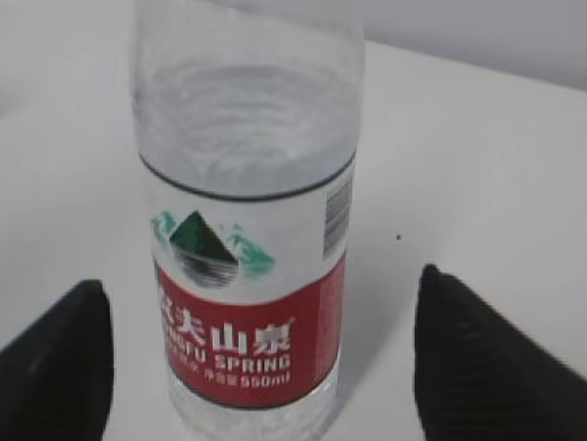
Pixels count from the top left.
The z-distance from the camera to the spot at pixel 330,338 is 9 in.
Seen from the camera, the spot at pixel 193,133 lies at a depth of 6 in.
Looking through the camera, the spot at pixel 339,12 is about 22 in away.
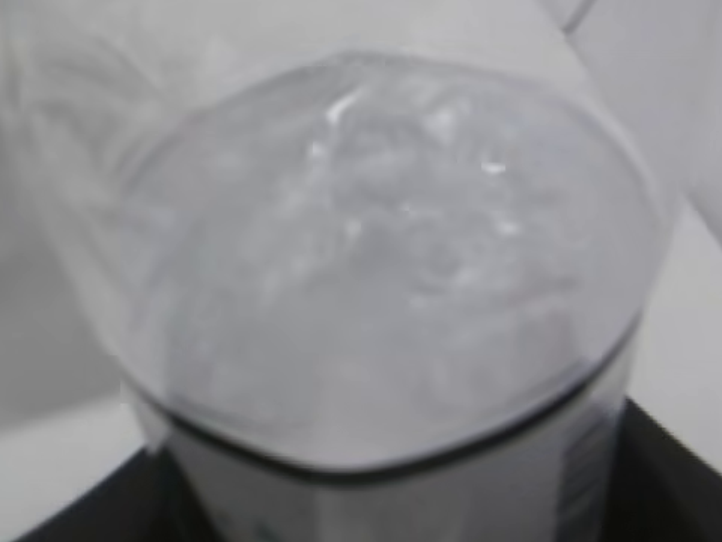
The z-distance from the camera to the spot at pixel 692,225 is 13 in.
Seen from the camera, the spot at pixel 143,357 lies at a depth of 10 in.
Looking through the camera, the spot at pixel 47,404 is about 9 in away.
